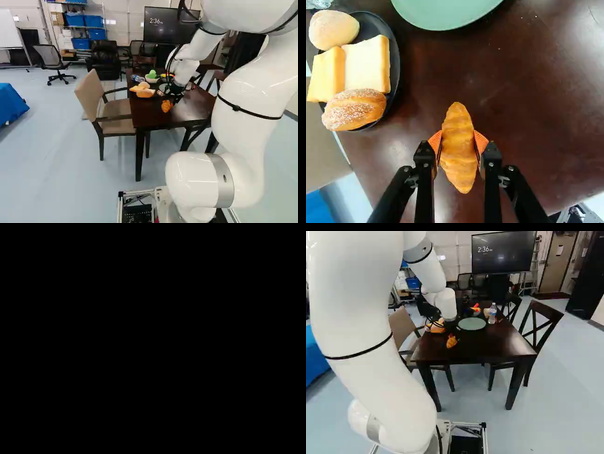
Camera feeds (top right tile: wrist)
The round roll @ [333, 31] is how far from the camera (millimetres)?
241 millimetres.
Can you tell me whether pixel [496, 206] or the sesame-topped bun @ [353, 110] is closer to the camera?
Pixel [496, 206].
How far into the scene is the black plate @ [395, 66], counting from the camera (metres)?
0.241 metres.
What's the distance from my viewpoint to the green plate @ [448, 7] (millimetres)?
214 millimetres.
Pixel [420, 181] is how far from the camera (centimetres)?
10.8 centimetres.
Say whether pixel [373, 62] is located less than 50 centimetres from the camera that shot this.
Yes.
